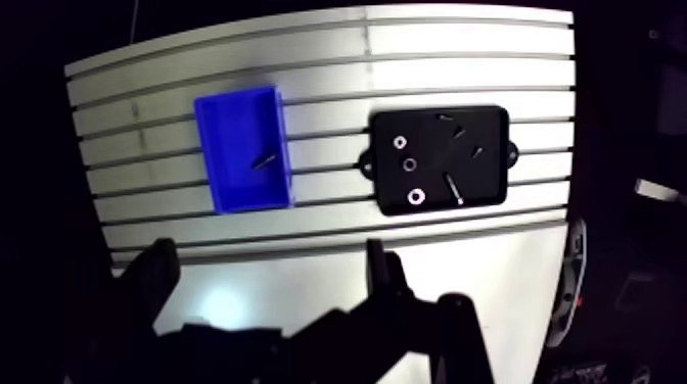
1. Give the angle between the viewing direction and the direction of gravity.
18°
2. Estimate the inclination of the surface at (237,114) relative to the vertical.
88°
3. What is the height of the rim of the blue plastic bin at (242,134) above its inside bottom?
3 inches
